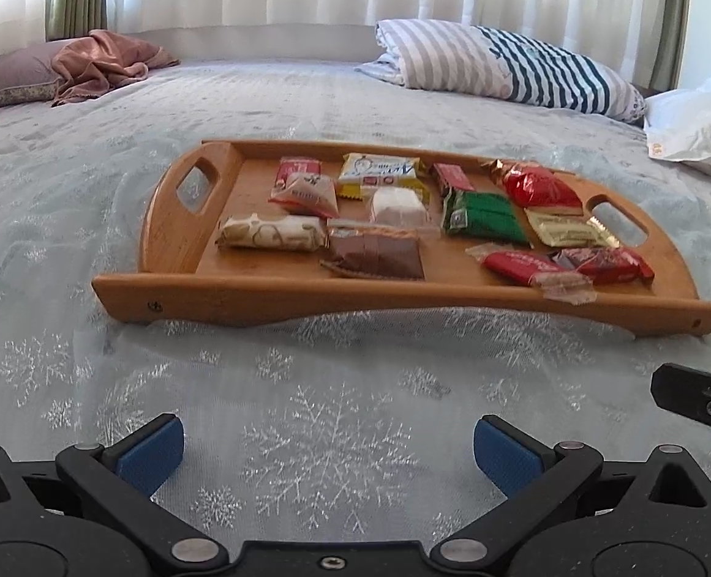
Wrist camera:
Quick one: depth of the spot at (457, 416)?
17.3 centimetres.
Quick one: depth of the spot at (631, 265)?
26.8 centimetres.
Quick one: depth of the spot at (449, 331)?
19.8 centimetres.
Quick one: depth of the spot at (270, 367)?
18.6 centimetres.
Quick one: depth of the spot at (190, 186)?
31.6 centimetres.
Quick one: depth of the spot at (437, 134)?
58.8 centimetres.
